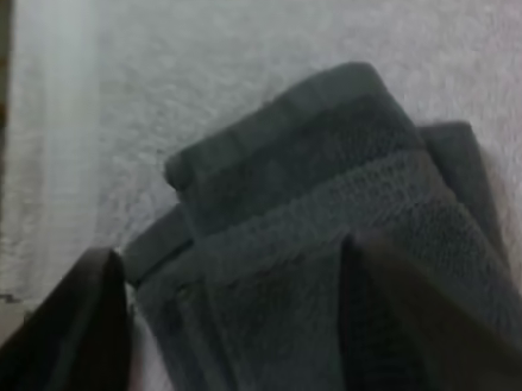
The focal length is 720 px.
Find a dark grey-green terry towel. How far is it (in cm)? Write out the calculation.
Position in the image: (331, 162)
Endpoints: (149, 322), (489, 199)
Size in pixels = √((489 - 149)² + (322 - 199)²) = 362 px
Physical size ≈ 15.8 cm
Depth = focal length × physical size / size in pixels = 720 × 15.8 / 362 = 31.4 cm
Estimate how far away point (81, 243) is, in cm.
36.6
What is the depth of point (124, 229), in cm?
36.2
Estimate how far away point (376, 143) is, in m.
0.299
